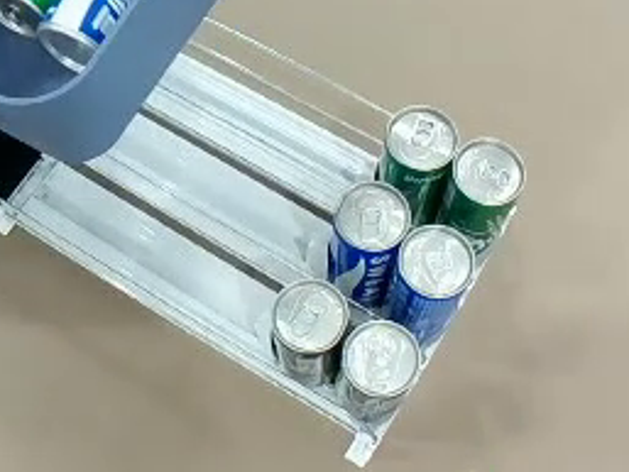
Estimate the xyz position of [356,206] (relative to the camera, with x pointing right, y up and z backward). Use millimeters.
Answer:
(28, 20, -594)

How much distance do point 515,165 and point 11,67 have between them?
13.64 inches

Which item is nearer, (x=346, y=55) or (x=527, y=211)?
(x=527, y=211)

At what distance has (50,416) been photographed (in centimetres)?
67.6

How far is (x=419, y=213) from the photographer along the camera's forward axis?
0.66m

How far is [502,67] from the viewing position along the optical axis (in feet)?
2.63

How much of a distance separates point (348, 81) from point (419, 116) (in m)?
0.18

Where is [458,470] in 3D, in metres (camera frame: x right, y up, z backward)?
(0.115, -0.183, -0.670)

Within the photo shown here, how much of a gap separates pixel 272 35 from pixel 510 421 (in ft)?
1.34

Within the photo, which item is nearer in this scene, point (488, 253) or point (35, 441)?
point (35, 441)

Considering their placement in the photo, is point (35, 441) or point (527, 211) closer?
point (35, 441)

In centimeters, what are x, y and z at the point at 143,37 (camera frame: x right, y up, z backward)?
(-9.4, 11.1, -47.5)

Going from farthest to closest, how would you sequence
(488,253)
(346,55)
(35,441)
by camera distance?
1. (346,55)
2. (488,253)
3. (35,441)

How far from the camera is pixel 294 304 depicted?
0.58m

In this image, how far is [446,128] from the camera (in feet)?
2.03

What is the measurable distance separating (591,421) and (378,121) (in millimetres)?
317

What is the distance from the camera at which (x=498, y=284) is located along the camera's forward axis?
0.73 meters

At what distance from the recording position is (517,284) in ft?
2.38

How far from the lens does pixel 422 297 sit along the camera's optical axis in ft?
1.89

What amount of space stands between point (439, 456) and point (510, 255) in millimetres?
180

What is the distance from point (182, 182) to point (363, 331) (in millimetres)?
250

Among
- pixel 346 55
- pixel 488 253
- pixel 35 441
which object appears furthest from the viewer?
pixel 346 55

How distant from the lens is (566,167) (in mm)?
767
